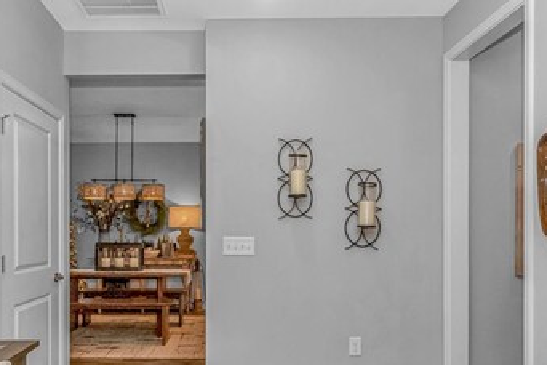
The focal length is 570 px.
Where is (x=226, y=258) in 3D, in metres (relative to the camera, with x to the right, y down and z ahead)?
(-0.32, 0.51, 3.76)

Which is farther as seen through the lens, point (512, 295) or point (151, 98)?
point (151, 98)

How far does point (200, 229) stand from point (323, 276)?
16.6 ft

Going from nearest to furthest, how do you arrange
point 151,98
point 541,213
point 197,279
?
point 541,213 → point 151,98 → point 197,279

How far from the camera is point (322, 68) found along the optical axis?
3927 millimetres

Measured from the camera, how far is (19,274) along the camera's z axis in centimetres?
305

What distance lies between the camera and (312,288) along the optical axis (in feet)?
12.4

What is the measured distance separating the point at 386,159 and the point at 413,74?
1.94 feet

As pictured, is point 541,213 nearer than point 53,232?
Yes

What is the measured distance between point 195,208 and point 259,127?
4444 mm

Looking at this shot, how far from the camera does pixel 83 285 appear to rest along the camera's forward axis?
7.19 meters

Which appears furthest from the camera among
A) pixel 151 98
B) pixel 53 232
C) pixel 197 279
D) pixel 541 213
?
pixel 197 279

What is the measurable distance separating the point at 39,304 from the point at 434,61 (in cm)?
301

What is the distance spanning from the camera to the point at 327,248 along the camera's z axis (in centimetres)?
381

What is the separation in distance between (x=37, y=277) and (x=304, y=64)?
221 cm

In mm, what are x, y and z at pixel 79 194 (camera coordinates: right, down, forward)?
(-2811, 172, 7988)

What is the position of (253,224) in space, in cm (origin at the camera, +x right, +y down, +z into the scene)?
(-14, 29, 379)

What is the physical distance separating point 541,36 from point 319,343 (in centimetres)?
219

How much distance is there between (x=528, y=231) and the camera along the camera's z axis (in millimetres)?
2764

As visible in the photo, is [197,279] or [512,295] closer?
[512,295]

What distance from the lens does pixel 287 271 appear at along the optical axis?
12.4 feet

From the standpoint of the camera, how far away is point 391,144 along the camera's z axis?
3.92m

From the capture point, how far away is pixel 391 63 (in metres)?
3.96
